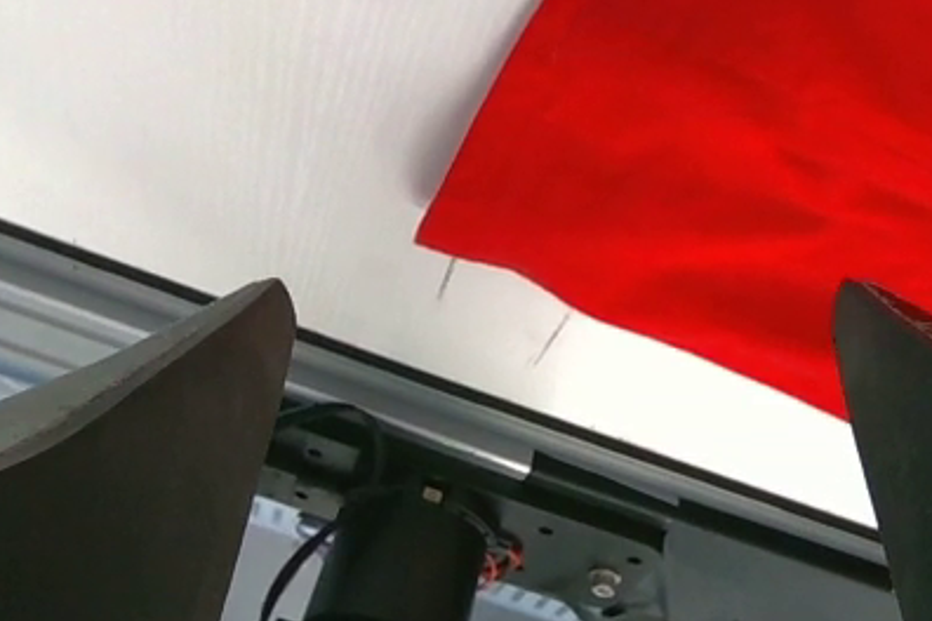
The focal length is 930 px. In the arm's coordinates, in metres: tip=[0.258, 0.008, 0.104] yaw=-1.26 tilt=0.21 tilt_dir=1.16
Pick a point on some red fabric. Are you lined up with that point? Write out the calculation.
Red fabric: pixel (930, 12)
Where the gripper would land: (618, 25)
Offset right in the image ≈ 0.067 m
Offset up in the image ≈ 0.009 m
Image right, in the arm's axes = (cos(yaw), sin(yaw)) = (cos(-1.26), sin(-1.26)) = (0.306, -0.952)
Image up, in the arm's axes = (-sin(yaw), cos(yaw)) = (0.952, 0.306)
Move = offset right × image right + offset up × image up = 0.067 × (0.306, -0.952) + 0.009 × (0.952, 0.306) = (0.029, -0.061) m
Goal = tip + move = (0.258, 0.008) + (0.029, -0.061) = (0.287, -0.053) m
Length of the move = √(0.029² + (-0.061)²) = 0.068 m
Lined up (within 0.02 m)? 0.068 ≥ 0.02, so no
